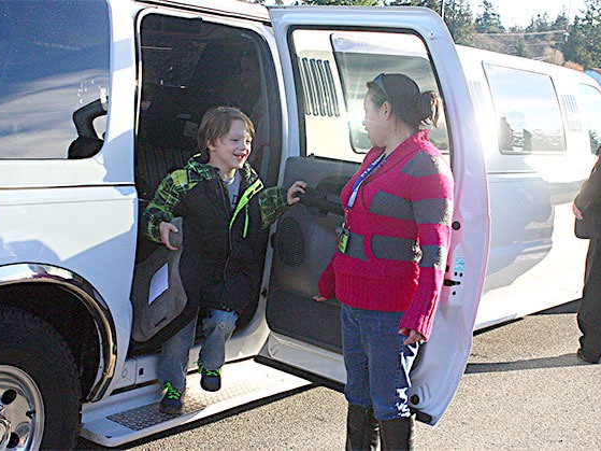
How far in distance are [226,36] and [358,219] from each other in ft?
6.40

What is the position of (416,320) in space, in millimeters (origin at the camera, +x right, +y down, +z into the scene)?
(426, 347, 2938)

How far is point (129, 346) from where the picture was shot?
3.67 metres

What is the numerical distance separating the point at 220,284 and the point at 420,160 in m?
1.26

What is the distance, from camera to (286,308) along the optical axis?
4.01 metres

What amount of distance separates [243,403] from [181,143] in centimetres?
169

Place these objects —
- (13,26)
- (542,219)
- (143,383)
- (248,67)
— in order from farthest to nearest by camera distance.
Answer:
1. (542,219)
2. (248,67)
3. (143,383)
4. (13,26)

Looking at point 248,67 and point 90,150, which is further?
point 248,67

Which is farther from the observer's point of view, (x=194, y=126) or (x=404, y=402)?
(x=194, y=126)

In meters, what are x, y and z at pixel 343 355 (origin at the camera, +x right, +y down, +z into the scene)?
(0.19, 0.56, 3.48)

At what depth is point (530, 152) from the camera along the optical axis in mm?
5611

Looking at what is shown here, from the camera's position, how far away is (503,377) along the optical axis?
17.5 feet

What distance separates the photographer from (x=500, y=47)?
219ft

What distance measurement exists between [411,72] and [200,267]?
5.17ft

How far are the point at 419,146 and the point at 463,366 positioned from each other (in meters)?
1.00

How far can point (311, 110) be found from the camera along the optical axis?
4472 mm

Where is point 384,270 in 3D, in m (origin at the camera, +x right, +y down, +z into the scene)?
(0.33, 0.18, 3.12)

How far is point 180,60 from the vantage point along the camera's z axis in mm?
4831

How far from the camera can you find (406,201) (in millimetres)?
3075

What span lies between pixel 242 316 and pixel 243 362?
0.26 m

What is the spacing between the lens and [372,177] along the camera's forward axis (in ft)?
10.4

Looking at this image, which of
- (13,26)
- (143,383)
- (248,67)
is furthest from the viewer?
(248,67)
